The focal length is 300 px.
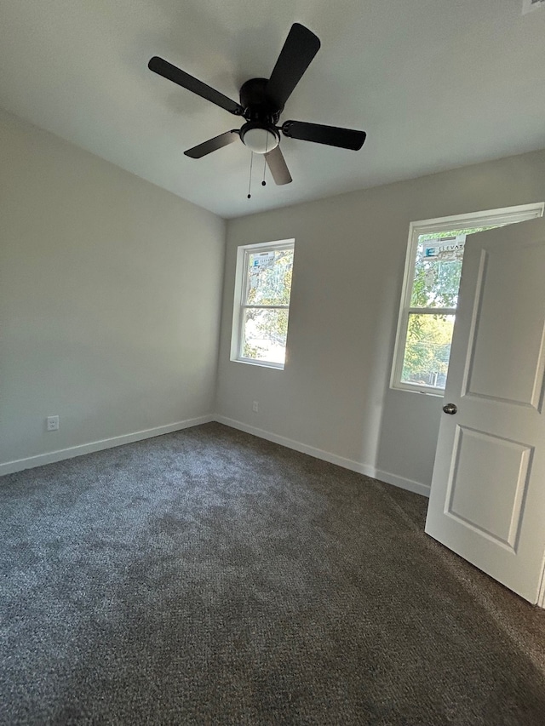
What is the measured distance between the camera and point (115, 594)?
1443 millimetres

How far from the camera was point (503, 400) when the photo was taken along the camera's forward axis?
5.67ft

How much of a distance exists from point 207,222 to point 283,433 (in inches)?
106

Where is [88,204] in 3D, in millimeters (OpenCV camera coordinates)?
(-1616, -1388, 2660)

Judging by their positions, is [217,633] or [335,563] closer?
[217,633]

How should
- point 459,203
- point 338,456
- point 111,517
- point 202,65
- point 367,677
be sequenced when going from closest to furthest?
point 367,677 < point 202,65 < point 111,517 < point 459,203 < point 338,456

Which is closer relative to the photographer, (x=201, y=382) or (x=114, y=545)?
(x=114, y=545)

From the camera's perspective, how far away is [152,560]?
1.68 metres

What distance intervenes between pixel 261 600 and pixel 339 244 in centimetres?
287

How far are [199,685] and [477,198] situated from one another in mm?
3289

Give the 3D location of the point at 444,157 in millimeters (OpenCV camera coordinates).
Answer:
(1288, -1540, 2268)

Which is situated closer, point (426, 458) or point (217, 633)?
point (217, 633)

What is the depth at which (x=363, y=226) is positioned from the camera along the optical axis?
9.39ft

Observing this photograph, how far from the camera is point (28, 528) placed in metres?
1.85

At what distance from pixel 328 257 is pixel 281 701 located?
307 cm

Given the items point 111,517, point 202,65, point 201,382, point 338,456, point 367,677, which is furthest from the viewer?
point 201,382

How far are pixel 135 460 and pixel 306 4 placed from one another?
3230 millimetres

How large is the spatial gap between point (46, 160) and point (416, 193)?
3019mm

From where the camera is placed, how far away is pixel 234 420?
13.0 feet

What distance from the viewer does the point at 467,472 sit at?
6.21ft

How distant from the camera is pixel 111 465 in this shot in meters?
2.71

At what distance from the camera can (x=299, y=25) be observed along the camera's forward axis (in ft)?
3.56

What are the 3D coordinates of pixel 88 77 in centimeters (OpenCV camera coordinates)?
(-108, -168, 178)
